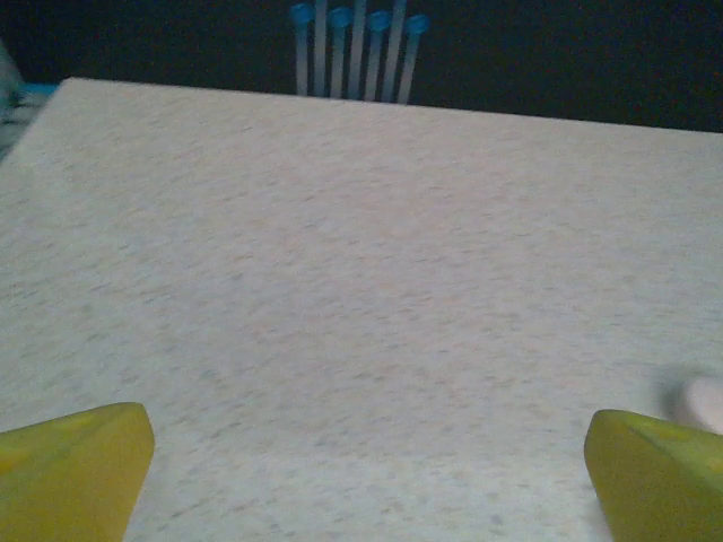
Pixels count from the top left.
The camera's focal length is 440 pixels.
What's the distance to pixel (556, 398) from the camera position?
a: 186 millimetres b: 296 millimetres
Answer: b
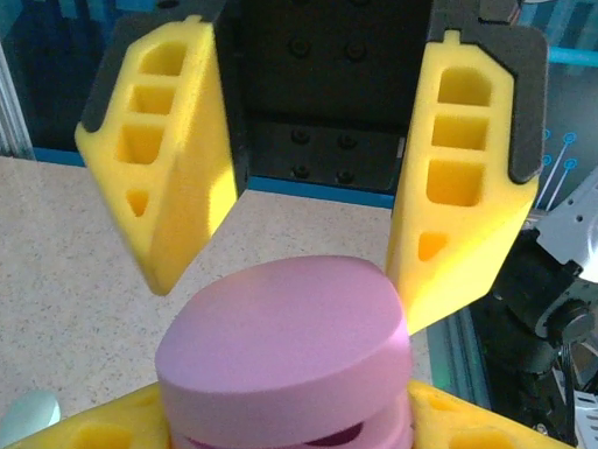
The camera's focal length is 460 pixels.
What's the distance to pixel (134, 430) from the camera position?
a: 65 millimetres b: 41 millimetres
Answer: a
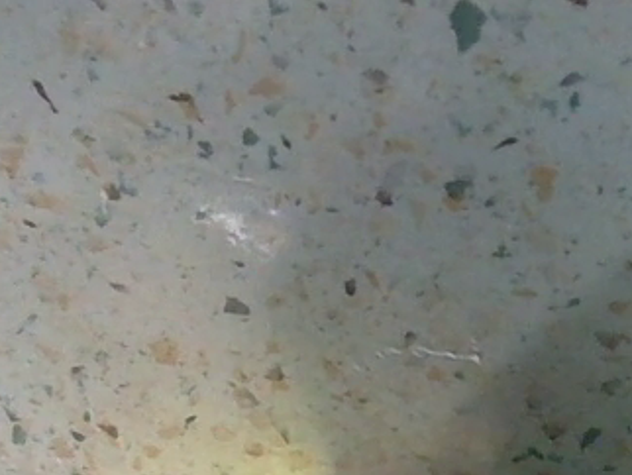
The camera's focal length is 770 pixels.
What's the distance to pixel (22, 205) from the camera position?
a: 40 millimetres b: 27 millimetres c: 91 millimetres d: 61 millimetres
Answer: c
